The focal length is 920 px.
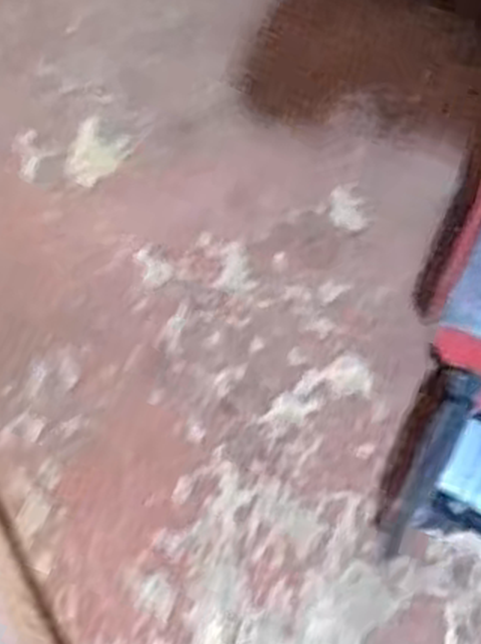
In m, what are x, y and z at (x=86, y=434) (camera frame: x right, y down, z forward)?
(-0.072, 0.051, 0.476)

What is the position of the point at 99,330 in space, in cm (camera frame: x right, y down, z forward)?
(-6.9, 0.2, 48.6)

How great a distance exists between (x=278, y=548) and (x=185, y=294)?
0.130m

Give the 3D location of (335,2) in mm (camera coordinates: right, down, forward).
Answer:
(52, -178, 494)

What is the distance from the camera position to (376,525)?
1.472 ft

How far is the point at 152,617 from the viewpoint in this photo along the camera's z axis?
0.456 metres

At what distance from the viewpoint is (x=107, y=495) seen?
0.467m

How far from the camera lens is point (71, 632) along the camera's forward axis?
18.07 inches

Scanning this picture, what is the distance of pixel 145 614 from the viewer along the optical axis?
456 millimetres

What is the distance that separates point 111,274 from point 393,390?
15.5 centimetres

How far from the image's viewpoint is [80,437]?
47.6cm

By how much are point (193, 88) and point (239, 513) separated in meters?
0.224

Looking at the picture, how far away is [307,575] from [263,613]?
2.5 centimetres

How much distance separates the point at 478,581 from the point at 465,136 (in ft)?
0.722

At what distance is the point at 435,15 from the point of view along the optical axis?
48.6cm

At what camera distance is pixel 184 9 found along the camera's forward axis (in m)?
0.523

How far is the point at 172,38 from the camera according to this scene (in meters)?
0.521

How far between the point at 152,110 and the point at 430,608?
287 mm
